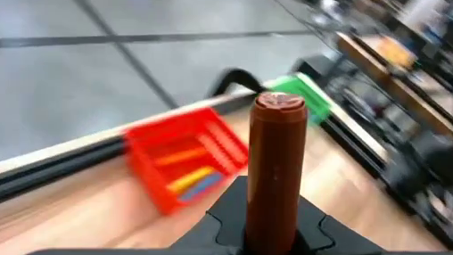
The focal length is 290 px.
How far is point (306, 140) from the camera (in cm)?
64.4
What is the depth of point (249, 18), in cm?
370.1
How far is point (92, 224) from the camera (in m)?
0.301
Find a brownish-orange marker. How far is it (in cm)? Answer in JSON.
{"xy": [277, 159], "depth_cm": 6.1}
